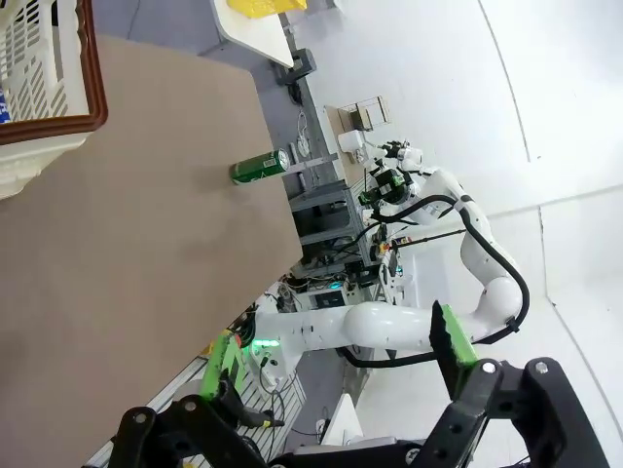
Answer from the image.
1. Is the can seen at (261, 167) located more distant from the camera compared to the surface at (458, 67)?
no
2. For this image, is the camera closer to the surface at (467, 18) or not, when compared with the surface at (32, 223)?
no
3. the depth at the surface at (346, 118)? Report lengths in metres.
2.63 meters
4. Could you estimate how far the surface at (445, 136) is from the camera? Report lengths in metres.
3.95 meters
